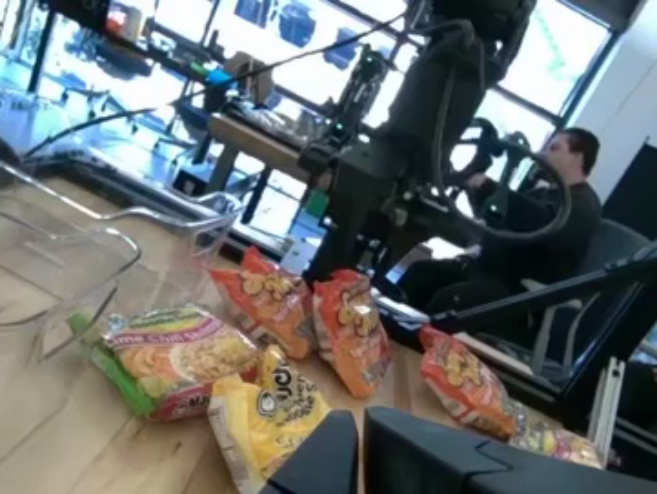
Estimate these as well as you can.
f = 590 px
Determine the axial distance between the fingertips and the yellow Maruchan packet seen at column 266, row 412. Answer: 22.7 centimetres
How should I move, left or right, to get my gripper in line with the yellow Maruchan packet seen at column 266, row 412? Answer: left
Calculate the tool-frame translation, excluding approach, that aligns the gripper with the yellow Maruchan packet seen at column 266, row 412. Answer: left: 3.3 centimetres and down: 11.3 centimetres
